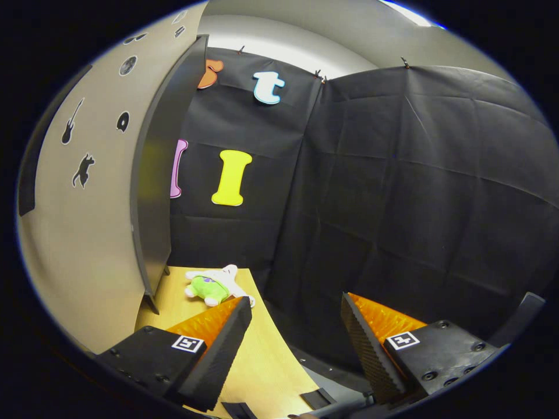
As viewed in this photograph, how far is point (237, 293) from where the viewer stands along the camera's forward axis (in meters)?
0.52

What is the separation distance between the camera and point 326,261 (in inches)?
29.32

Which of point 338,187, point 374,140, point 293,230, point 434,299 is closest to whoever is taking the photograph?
point 434,299

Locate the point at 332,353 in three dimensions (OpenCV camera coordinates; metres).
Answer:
(0.252, 0.841, 0.654)

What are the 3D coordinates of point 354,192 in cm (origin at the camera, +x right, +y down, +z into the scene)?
(28.6, -7.4, 67.4)

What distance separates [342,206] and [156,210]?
64.7cm

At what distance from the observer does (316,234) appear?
79.8cm

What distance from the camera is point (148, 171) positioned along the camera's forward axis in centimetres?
32.6

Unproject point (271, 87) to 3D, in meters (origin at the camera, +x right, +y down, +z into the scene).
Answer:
(-0.056, -0.689, 0.739)

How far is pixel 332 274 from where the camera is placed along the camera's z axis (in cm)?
71.8

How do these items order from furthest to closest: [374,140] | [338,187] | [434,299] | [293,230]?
[293,230] → [338,187] → [374,140] → [434,299]

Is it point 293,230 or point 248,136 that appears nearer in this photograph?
point 248,136

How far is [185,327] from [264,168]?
815 mm

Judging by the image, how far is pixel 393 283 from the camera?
518mm

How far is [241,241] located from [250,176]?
1.164 feet

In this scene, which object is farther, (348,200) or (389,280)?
(348,200)

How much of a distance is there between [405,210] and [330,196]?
0.32 m

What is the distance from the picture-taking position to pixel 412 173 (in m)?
0.50

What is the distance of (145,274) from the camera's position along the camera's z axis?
1.053ft

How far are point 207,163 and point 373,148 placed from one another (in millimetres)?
674

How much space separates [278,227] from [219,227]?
1.002 ft

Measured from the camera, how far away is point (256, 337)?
1.306ft

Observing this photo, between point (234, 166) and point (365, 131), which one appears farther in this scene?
point (234, 166)
